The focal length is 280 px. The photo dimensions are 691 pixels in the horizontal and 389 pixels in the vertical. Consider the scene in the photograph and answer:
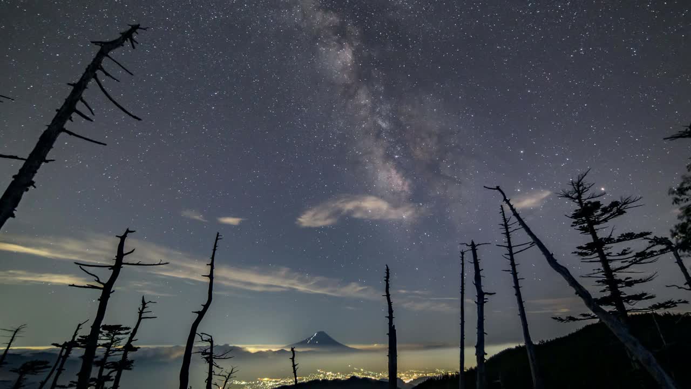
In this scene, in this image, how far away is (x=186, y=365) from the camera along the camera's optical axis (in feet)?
50.9

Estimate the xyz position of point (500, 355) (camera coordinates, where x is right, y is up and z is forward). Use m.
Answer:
(16.52, -17.15, 30.38)

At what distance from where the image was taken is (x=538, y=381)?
17141 millimetres

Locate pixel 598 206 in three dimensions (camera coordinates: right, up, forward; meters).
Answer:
(14.19, -0.65, 15.92)

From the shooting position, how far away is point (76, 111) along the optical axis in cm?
662

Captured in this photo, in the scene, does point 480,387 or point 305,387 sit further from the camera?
point 305,387

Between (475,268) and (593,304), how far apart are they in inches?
726

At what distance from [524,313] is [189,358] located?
2104cm

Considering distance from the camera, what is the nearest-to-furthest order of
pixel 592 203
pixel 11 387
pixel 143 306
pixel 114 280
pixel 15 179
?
pixel 15 179, pixel 114 280, pixel 592 203, pixel 143 306, pixel 11 387

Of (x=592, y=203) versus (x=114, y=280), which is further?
(x=592, y=203)

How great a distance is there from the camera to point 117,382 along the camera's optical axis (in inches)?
918

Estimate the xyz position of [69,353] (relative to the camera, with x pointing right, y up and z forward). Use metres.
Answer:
(-24.86, -14.29, 25.66)

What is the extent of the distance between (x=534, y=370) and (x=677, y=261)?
35.9ft

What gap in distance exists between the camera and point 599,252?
52.2 ft

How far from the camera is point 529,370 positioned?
71.9ft

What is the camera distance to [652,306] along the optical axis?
14.6m

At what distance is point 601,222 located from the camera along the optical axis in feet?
52.7

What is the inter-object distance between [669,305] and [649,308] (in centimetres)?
88

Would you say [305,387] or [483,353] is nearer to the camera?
[483,353]

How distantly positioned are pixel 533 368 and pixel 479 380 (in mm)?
3297

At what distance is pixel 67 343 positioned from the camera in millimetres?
24109

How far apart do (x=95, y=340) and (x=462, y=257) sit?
2568 centimetres

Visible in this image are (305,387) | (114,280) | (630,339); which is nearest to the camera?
(630,339)
